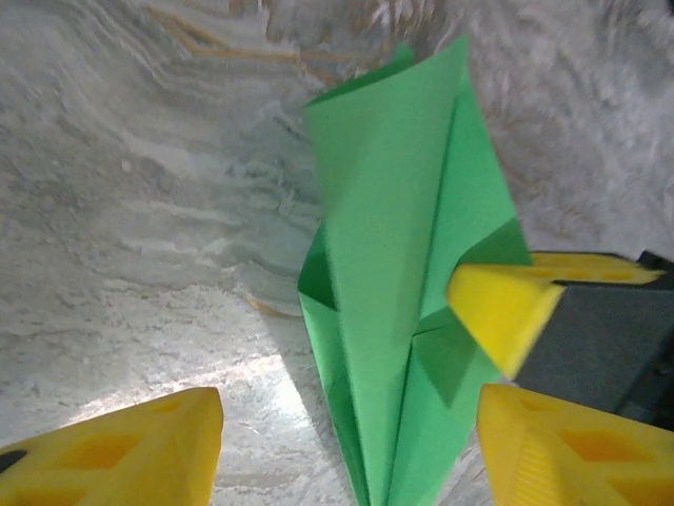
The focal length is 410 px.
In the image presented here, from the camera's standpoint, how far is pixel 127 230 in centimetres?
10.6

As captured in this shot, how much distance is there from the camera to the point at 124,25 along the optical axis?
0.327 feet

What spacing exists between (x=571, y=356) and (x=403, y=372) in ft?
0.188

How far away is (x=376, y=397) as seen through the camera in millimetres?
145

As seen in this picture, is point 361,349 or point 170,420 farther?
point 361,349

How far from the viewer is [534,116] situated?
0.210m

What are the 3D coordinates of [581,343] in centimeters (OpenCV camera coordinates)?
(7.3, 2.7, 12.5)

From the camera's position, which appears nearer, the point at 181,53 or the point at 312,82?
the point at 181,53

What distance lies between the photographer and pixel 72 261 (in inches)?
3.94

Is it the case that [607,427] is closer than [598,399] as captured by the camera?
Yes

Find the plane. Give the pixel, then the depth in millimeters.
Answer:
(395, 306), 141 millimeters

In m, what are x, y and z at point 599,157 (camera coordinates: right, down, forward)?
(0.163, -0.061, 0.260)

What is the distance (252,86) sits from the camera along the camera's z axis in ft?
0.396

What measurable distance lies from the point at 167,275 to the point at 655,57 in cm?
35.4

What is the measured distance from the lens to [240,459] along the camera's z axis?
5.33 inches

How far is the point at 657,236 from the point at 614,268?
26.1cm

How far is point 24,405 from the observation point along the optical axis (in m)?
0.098

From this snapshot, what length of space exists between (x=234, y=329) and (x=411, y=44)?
4.77 inches
